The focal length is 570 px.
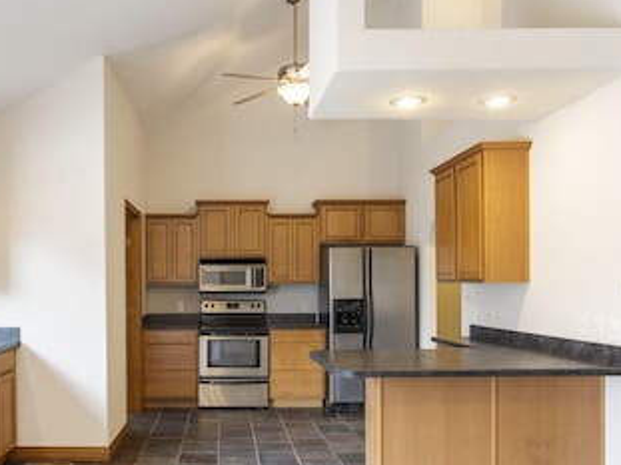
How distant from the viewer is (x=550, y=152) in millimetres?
3845

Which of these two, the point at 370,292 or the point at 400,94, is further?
the point at 370,292

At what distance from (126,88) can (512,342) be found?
3.74 meters

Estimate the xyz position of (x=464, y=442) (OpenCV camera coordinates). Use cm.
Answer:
(82, 116, 318)

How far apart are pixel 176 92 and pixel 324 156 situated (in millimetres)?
2026

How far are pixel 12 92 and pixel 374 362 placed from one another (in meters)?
3.05

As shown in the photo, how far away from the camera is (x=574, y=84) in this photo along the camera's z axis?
3308mm

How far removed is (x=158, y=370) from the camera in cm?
587

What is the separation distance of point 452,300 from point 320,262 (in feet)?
5.47

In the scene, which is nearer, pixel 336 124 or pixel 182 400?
pixel 182 400

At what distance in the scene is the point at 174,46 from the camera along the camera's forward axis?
4.61 m

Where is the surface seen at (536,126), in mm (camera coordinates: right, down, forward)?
(1410, -654, 4013)

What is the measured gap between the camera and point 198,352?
591cm

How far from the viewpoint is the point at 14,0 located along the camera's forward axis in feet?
9.94

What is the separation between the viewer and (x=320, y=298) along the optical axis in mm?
6490

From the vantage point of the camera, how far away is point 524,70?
120 inches

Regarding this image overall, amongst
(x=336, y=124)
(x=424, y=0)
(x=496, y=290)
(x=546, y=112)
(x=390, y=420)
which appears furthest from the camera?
(x=336, y=124)

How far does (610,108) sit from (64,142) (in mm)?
3417

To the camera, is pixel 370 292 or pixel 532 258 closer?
pixel 532 258

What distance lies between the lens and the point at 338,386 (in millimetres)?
5916

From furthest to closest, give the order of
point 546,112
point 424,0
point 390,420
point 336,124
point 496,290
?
point 336,124, point 424,0, point 496,290, point 546,112, point 390,420

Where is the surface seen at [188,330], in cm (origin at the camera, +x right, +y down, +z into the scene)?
(-132, 105, 596)

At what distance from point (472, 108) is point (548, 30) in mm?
616
